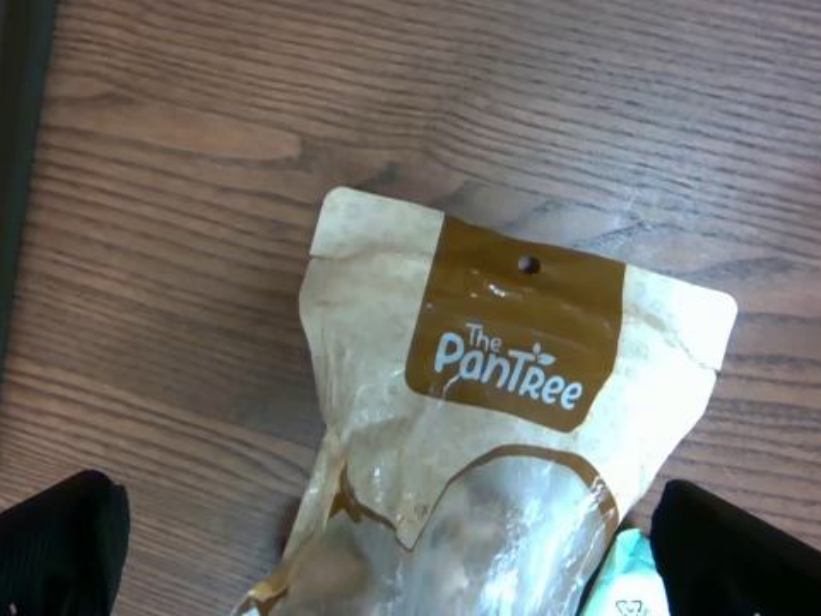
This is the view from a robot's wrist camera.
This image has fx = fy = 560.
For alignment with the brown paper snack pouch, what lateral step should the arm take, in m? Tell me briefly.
Something like 0.046 metres right.
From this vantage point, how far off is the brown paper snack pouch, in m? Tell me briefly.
Somewhere near 0.184 metres.
